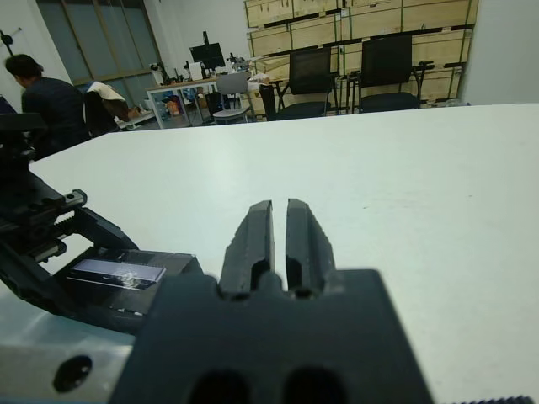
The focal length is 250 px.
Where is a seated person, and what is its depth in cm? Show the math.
Pixel: (46, 96)
Edges: (22, 108), (77, 90)
Span in pixels = √((77 - 22)² + (108 - 90)²) = 58 px
Actual span ≈ 38.5 cm
Distance = focal length × actual span / span in pixels = 250 × 38.5 / 58 = 165.9 cm
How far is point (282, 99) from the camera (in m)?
2.46
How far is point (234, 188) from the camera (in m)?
0.33
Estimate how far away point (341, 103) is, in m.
2.39
